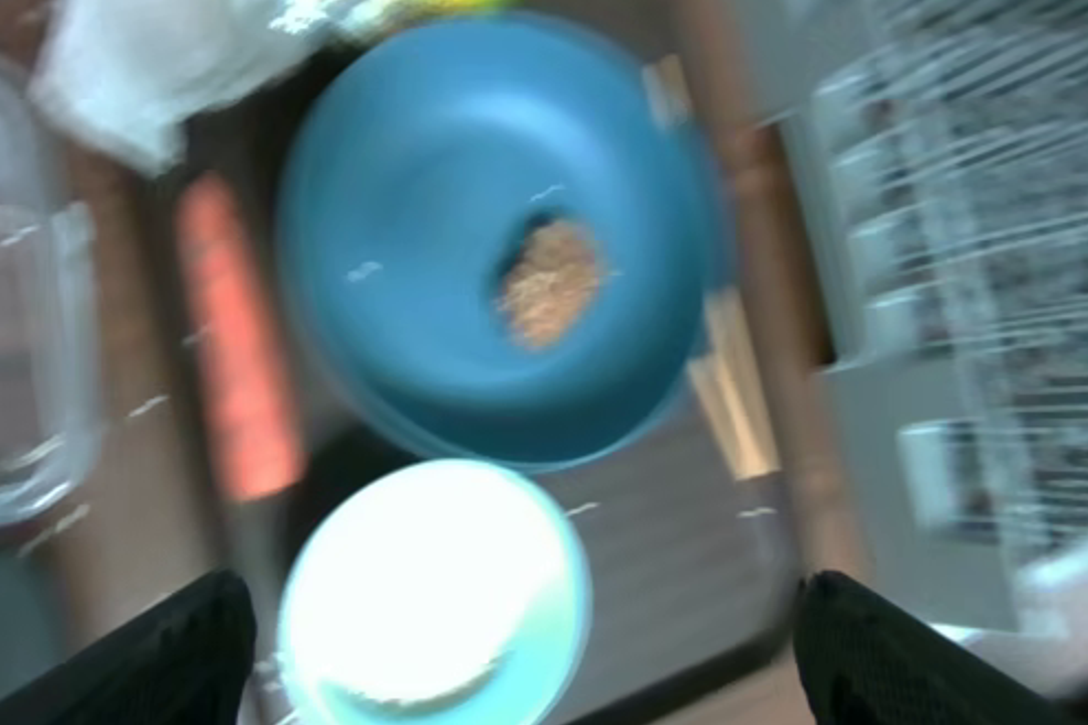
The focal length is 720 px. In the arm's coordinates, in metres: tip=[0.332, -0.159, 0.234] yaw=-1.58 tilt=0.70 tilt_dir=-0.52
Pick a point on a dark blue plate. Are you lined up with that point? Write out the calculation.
Dark blue plate: at (483, 131)
Where the gripper would land if lowered straight down: (319, 499)
Error right in the image ≈ 0.067 m
Error up in the image ≈ 0.179 m
Image right, in the arm's axes = (cos(yaw), sin(yaw)) = (cos(-1.58), sin(-1.58)) = (-0.009, -1.000)
Image up, in the arm's axes = (-sin(yaw), cos(yaw)) = (1.000, -0.009)
Move = error right × image right + error up × image up = 0.067 × (-0.009, -1.000) + 0.179 × (1.000, -0.009) = (0.178, -0.069) m
Goal = tip + move = (0.332, -0.159) + (0.178, -0.069) = (0.510, -0.228) m
Distance to move = √(0.178² + (-0.069)²) = 0.191 m
Lined up (within 0.02 m)? 0.191 ≥ 0.02, so no
